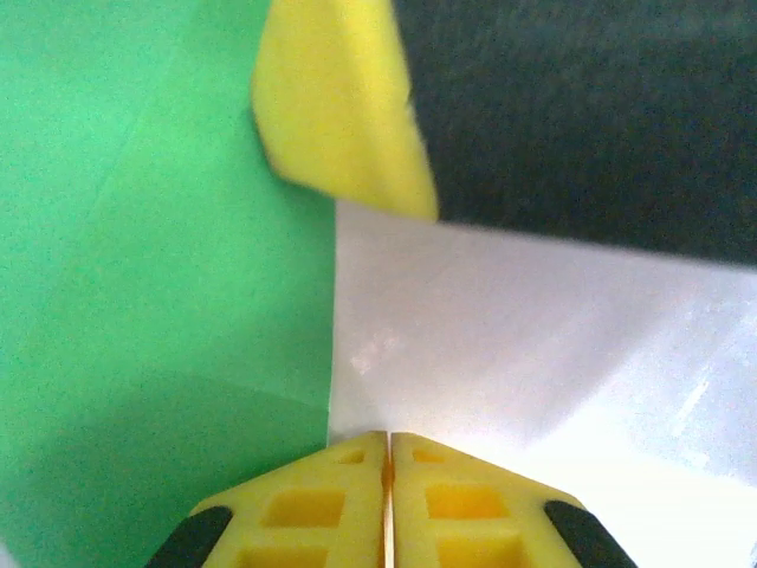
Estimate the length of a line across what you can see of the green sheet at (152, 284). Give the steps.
Physical size ≈ 4.2 cm
Edge pixels: (56, 284), (332, 284)
Size in the image = 332 − 56 = 276 px
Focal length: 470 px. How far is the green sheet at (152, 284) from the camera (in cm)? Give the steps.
Depth = focal length × physical size ÷ size in the image = 470 × 4.2 ÷ 276 = 7.2 cm
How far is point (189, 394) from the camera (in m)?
0.074
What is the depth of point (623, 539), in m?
0.140
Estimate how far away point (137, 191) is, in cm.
6.7
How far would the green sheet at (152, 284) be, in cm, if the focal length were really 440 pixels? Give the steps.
Depth = focal length × physical size ÷ size in the image = 440 × 4.2 ÷ 276 = 6.7 cm
